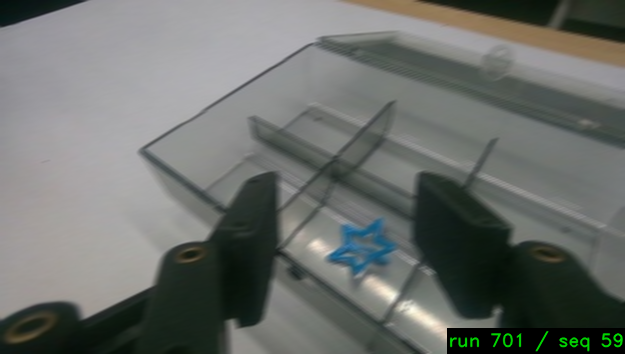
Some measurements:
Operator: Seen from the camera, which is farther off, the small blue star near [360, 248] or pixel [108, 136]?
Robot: pixel [108, 136]
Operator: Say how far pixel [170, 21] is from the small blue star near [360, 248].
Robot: roughly 0.345 metres
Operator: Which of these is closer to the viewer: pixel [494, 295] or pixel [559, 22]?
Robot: pixel [494, 295]
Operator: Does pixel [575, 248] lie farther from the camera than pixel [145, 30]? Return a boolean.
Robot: false
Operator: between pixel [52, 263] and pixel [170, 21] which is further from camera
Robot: pixel [170, 21]
